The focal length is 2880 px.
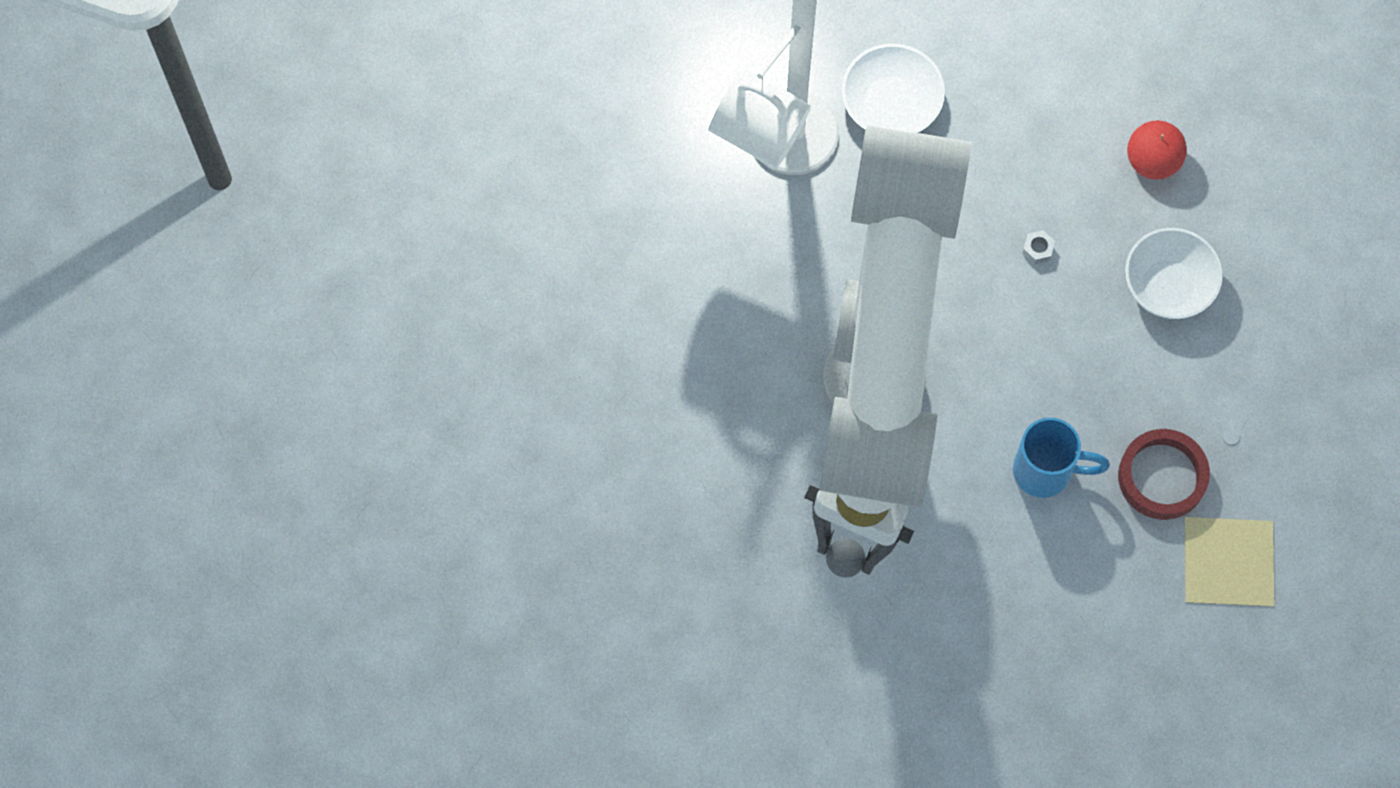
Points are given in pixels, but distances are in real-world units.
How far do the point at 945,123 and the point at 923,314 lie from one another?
2.647ft

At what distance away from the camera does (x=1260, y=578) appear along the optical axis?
3.171m

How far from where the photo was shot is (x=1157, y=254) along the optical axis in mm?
3286

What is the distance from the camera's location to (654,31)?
3.385m

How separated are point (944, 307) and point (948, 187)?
0.745m

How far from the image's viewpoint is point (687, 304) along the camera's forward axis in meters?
3.275

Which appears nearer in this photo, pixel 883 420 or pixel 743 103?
pixel 883 420

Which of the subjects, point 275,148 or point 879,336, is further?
point 275,148

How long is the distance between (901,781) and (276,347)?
0.855 meters

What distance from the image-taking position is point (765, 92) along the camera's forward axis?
9.949 ft

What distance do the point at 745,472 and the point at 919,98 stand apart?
498 millimetres

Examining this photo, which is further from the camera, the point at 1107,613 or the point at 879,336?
the point at 1107,613

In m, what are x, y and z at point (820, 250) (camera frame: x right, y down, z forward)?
(0.138, -0.164, 3.297)

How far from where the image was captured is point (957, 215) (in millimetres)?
2544

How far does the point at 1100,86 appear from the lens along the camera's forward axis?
336.4cm

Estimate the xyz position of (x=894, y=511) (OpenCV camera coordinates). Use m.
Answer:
(0.186, 0.112, 2.751)

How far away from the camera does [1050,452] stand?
10.548 feet
